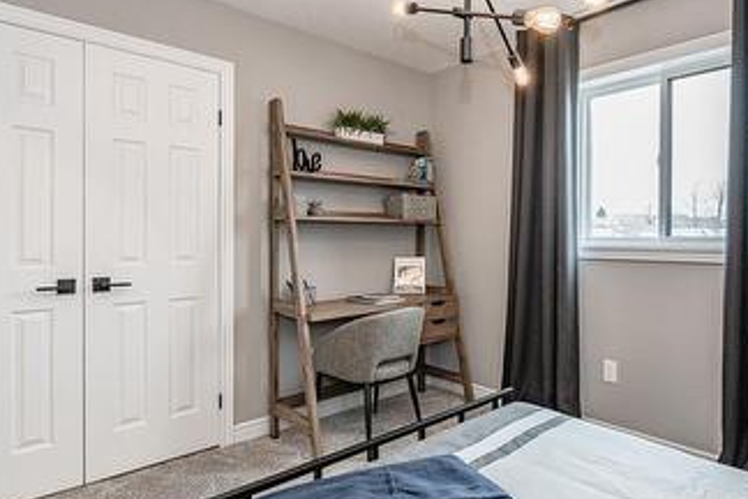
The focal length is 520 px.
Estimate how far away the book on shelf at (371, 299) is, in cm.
346.7
